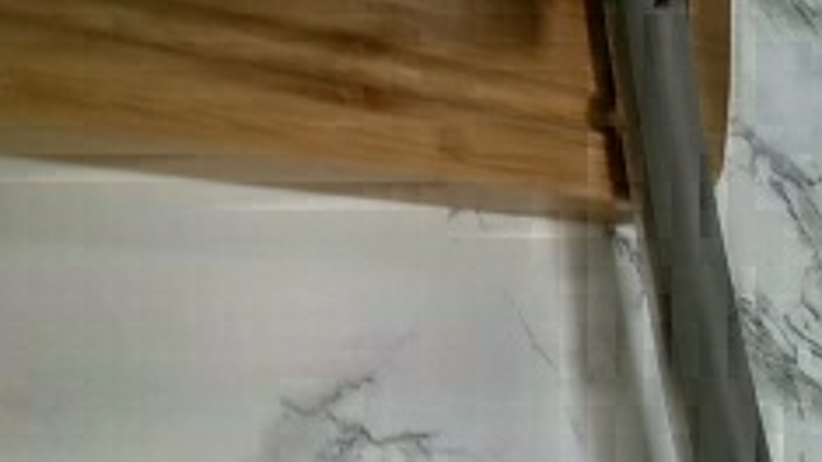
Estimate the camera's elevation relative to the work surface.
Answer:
The camera is at 17.3 centimeters.
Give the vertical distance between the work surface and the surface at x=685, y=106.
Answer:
Its height is 3.7 centimeters.
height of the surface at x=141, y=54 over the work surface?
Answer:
Its height is 1.9 centimeters.
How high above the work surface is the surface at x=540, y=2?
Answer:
Its height is 2.0 centimeters.
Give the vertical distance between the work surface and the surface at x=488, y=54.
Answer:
It's 2.0 centimeters up.
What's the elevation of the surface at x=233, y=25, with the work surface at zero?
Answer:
It's 1.9 centimeters up.
